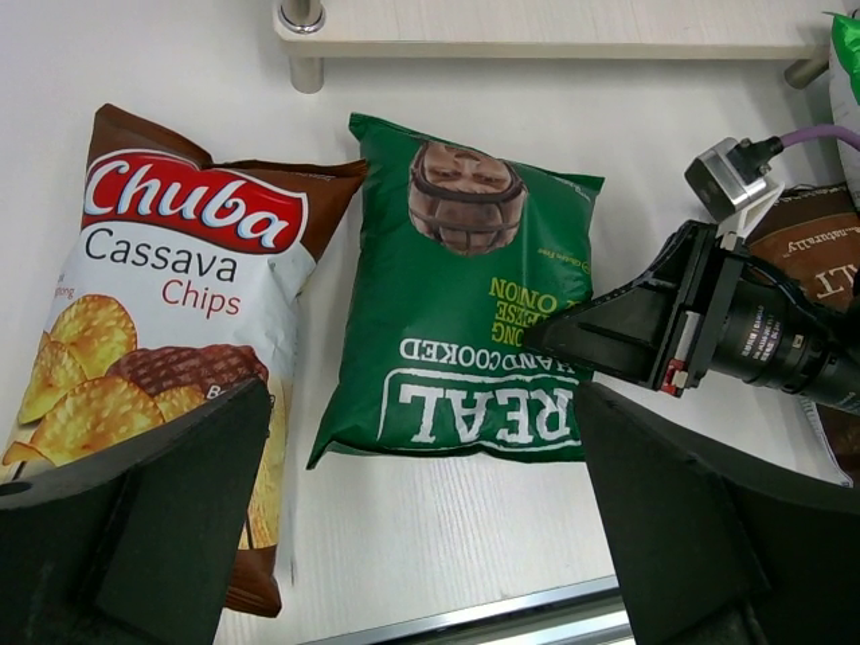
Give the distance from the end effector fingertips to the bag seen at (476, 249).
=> 197 mm
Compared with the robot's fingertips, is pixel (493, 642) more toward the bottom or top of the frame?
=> bottom
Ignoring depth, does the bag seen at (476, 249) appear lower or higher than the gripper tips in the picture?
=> higher
